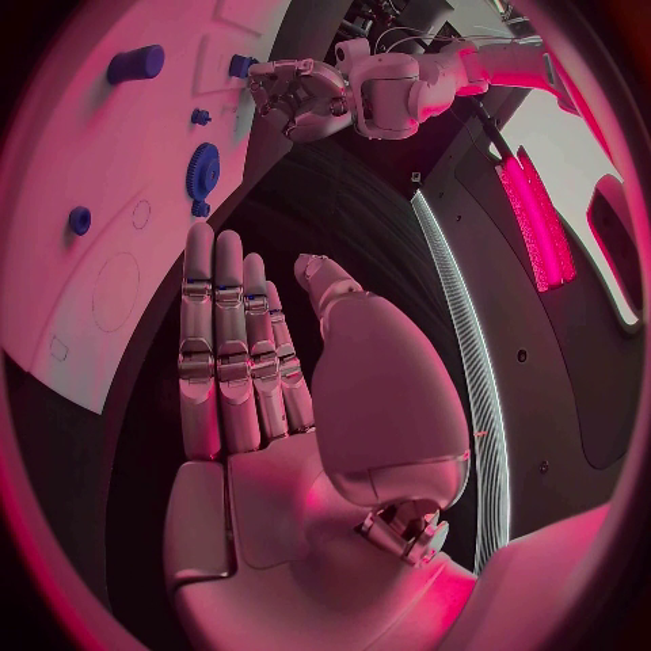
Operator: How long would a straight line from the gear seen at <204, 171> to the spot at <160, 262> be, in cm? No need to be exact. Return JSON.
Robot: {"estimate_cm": 11}
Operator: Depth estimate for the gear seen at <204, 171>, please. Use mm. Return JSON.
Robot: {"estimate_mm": 169}
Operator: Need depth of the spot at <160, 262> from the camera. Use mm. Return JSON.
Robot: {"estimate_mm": 174}
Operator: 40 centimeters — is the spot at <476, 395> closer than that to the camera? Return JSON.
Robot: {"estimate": false}
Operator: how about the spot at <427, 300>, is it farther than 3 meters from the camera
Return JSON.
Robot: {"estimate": false}
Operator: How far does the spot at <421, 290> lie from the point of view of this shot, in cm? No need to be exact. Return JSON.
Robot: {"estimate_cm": 124}
